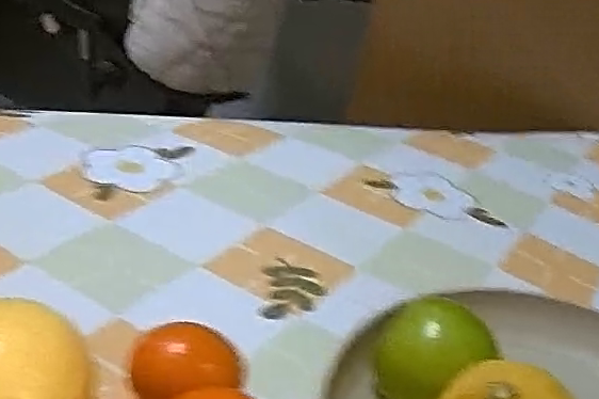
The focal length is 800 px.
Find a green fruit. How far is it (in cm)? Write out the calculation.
Position in the image: (435, 336)
Endpoints: (377, 391), (472, 313)
Size in pixels = √((472 - 377)² + (391 - 313)²) = 123 px
True size ≈ 4.6 cm
Depth = focal length · true size / size in pixels = 800 · 4.6 / 123 = 29.9 cm
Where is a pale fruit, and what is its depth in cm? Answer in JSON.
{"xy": [15, 361], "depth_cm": 23.8}
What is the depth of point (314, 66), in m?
1.16
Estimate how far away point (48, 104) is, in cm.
120.2
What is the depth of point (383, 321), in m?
0.31
